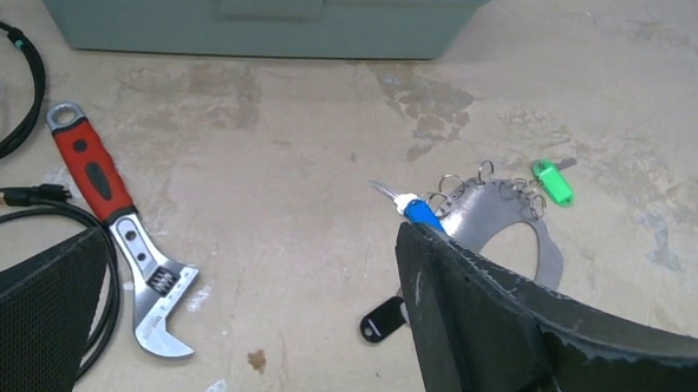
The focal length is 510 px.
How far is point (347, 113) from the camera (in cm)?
51.4
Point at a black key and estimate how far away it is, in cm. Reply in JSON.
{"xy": [383, 320], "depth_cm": 40.7}
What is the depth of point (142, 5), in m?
0.453
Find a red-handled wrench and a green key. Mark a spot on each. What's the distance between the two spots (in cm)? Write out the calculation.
Red-handled wrench: pixel (115, 214), depth ~ 41.8 cm
Green key: pixel (552, 180), depth ~ 49.1 cm
Gap in the image plane ~ 39.9 cm
Depth gap = 49.1 - 41.8 = 7.3 cm
Straight-line distance = sqrt(gap in the image plane**2 + depth gap**2) = sqrt(39.9**2 + 7.3**2) = 40.6 cm
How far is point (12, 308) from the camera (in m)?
0.091
